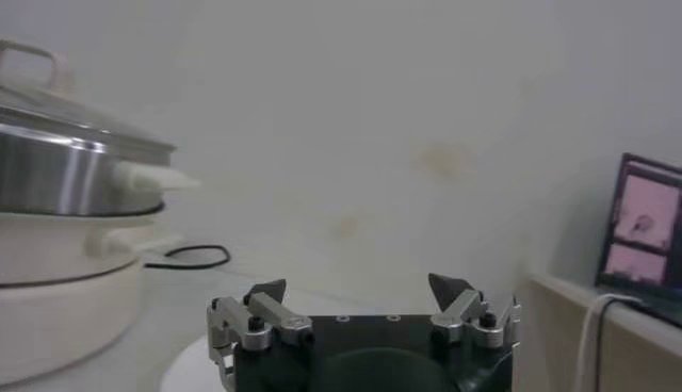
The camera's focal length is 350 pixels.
Question: how far between the spot at (482,146) and the spot at (467,180)
(in centimetres) Round it.
Answer: 7

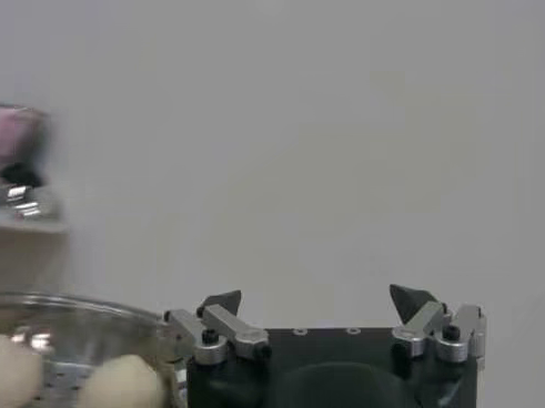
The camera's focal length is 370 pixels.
Question: how far between the spot at (189,271) and the spot at (504,306)
(in centimetres) Round it.
Answer: 54

